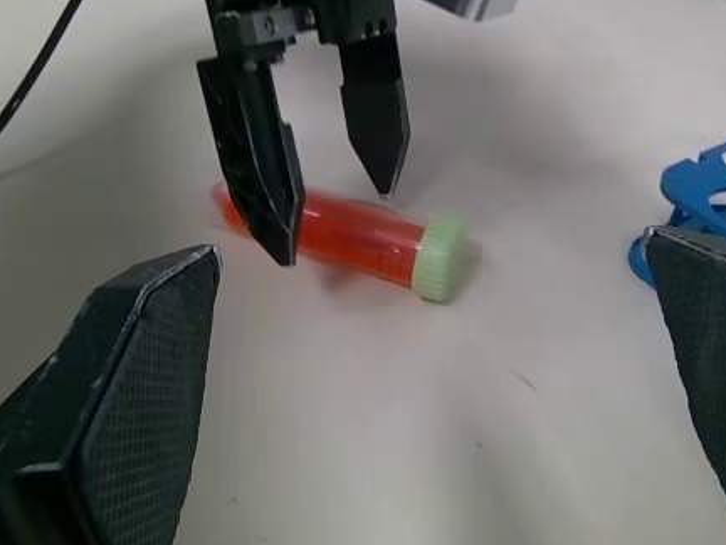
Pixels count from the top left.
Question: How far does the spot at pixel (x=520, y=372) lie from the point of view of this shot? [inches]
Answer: 9.5in or so.

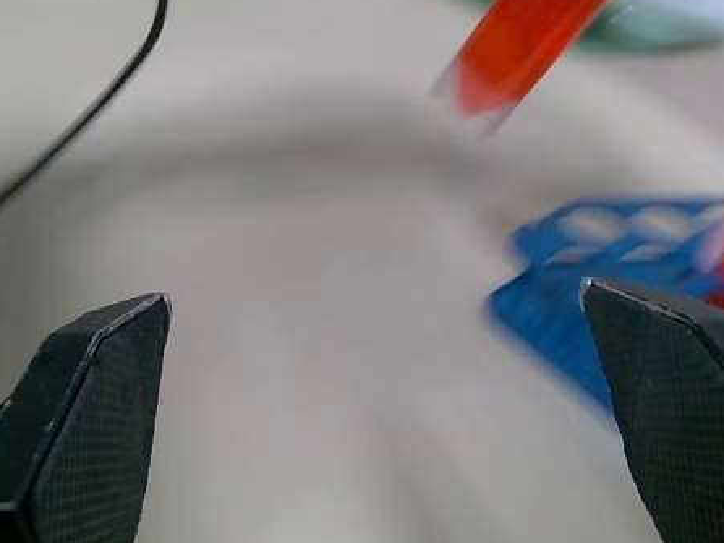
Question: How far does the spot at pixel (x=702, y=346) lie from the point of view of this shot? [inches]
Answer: 2.9in or so.

